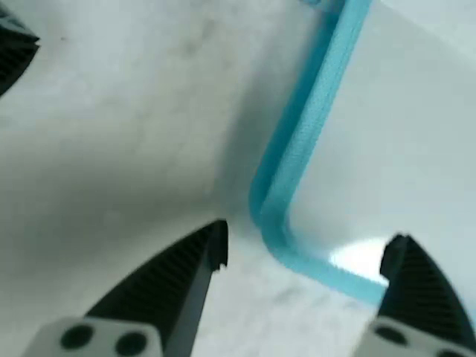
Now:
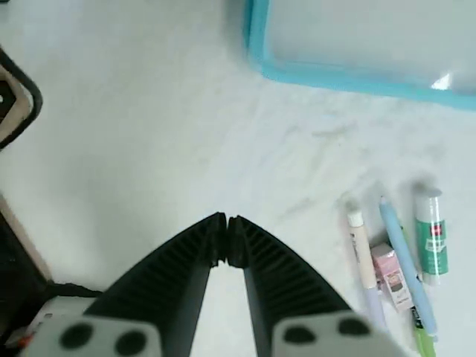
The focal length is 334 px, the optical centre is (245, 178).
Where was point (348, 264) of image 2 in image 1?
out of view
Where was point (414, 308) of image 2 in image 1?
out of view
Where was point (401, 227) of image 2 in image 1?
out of view
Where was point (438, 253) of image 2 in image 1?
out of view
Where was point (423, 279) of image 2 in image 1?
out of view
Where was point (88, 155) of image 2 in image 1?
out of view
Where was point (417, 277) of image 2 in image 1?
out of view
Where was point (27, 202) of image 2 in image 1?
out of view
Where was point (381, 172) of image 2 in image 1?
out of view
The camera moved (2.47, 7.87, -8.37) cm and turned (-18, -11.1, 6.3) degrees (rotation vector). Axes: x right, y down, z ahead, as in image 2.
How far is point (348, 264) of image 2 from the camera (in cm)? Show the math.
Same point in image 1: out of view, so can't triangulate
Depth by eye ≈ 27.6 cm
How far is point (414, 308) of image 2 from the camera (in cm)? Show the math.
Same point in image 1: out of view, so can't triangulate
Depth by eye ≈ 29.2 cm
